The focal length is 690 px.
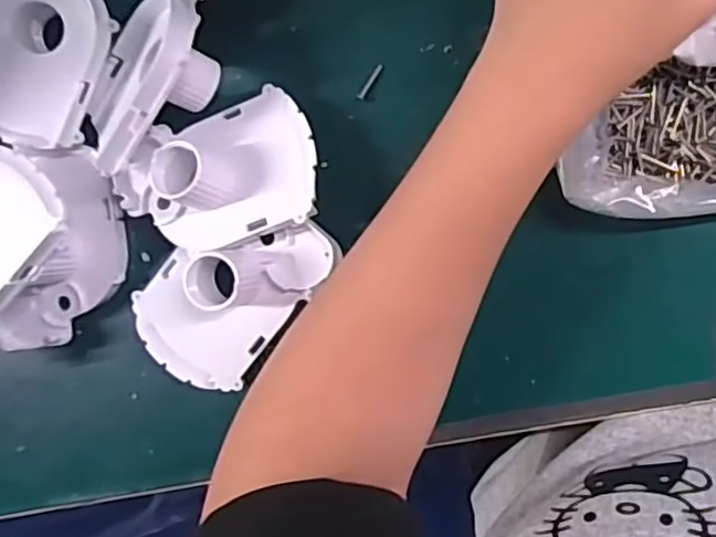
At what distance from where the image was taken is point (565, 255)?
30.9 cm

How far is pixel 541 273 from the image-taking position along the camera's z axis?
315mm

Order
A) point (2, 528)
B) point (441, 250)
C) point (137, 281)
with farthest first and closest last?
point (2, 528) → point (137, 281) → point (441, 250)

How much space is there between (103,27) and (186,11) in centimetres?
4.7

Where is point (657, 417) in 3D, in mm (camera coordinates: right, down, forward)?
(147, 73, 318)

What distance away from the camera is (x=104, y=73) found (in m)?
0.361

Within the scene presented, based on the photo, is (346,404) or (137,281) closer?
(346,404)

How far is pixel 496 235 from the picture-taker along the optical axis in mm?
275

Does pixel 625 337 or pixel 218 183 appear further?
pixel 218 183

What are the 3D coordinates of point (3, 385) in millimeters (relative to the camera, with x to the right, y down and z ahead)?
(-174, 59, 398)

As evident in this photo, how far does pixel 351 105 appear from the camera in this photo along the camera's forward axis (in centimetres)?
34.0

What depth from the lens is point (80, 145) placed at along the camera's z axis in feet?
1.219

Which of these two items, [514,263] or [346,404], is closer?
[346,404]

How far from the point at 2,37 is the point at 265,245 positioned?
0.152 meters

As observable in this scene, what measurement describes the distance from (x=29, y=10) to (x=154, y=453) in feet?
0.732

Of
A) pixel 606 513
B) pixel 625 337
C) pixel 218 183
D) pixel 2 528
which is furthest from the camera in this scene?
pixel 2 528

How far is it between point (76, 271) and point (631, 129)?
0.922 ft

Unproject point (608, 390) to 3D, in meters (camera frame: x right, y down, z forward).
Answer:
(0.120, 0.059, 0.314)

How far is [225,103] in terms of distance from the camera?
1.155ft

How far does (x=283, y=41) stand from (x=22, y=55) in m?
0.119

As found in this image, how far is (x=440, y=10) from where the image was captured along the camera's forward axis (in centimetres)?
32.7

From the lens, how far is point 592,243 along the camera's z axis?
307 mm

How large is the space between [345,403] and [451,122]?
0.392 ft
